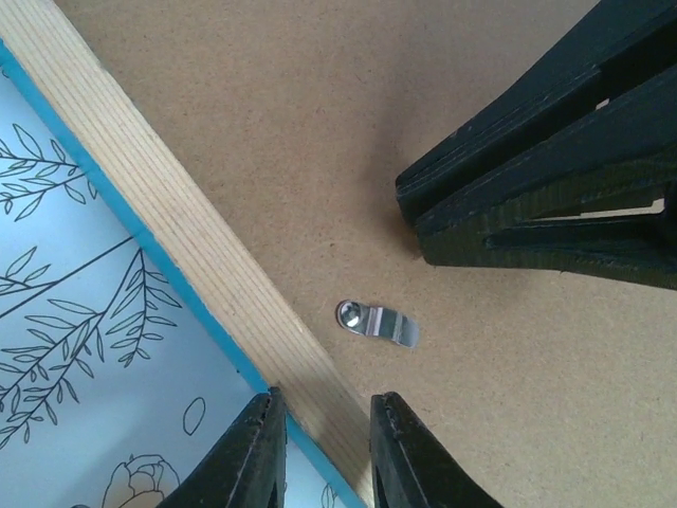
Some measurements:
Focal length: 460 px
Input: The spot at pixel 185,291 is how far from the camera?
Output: About 106 millimetres.
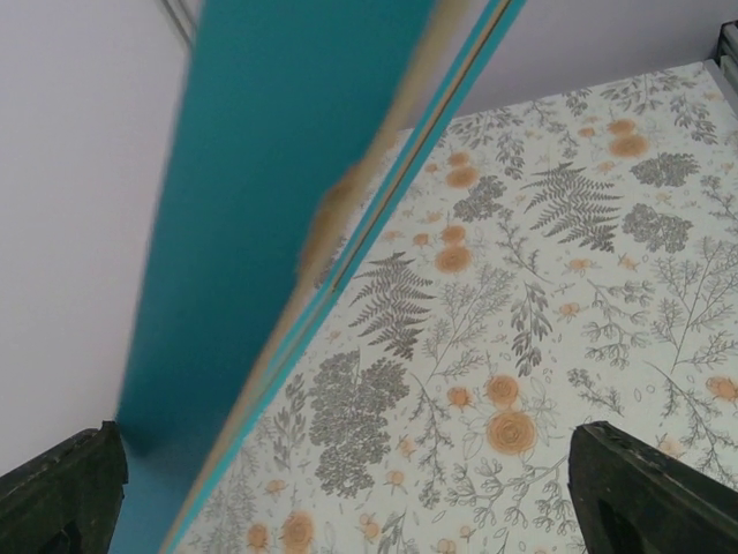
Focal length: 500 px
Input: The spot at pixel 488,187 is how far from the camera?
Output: About 641 millimetres.
